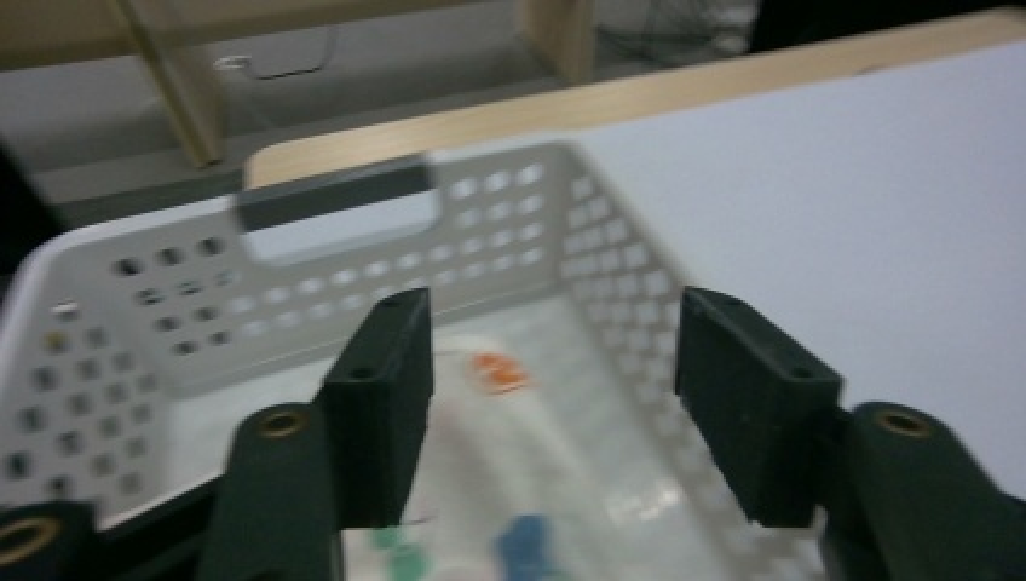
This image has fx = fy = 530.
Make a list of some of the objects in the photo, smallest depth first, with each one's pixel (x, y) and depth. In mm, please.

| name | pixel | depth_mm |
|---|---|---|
| blue object | [523, 545] | 189 |
| white plastic basket | [131, 352] | 215 |
| orange object | [494, 374] | 242 |

